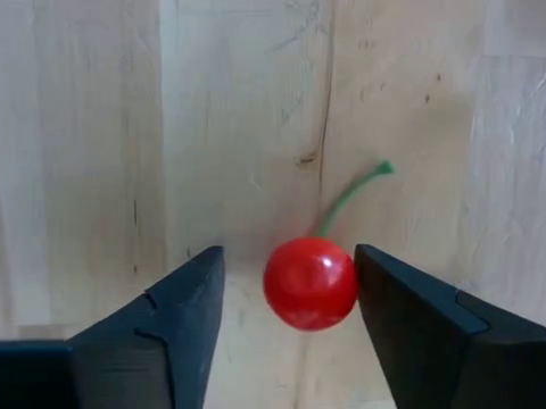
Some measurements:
The depth at the red cherry seen at (309,282) is 93 mm.
